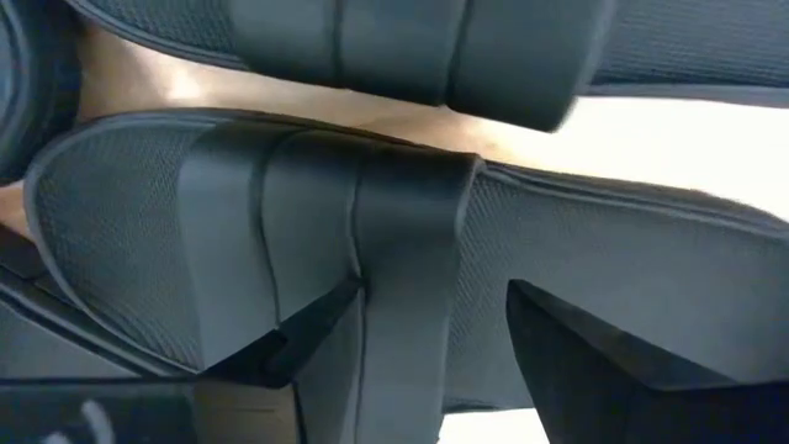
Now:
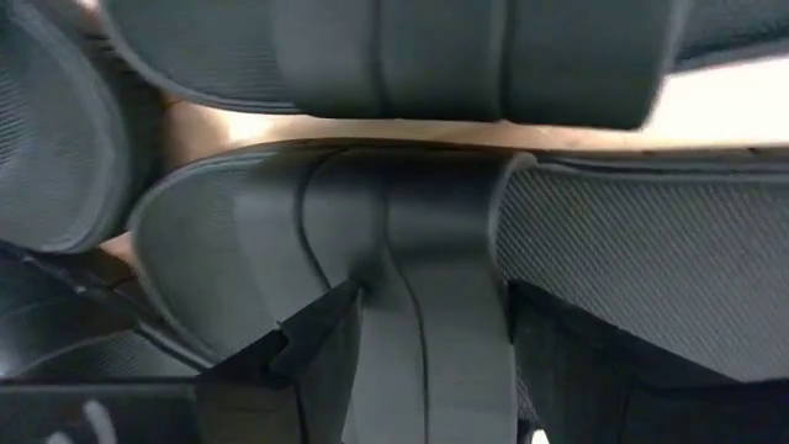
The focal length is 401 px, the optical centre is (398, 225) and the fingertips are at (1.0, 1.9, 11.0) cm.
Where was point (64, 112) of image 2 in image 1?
out of view
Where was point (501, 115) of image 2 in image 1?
[444, 101]
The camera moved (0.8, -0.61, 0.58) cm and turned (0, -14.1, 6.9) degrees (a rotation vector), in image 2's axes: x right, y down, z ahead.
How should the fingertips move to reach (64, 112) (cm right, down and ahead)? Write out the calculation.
Match in image 1: out of view, so can't triangulate
Estimated depth ≈ 12.2 cm
Right of the camera ≈ -10.3 cm
Down from the camera ≈ -3.5 cm
From the fingertips = (right, down, depth) − fingertips = (-10.3, -3.5, 12.2) − (1.0, 1.9, 11.0) = (-11.3, -5.4, 1.2) cm
Between the fingers? no
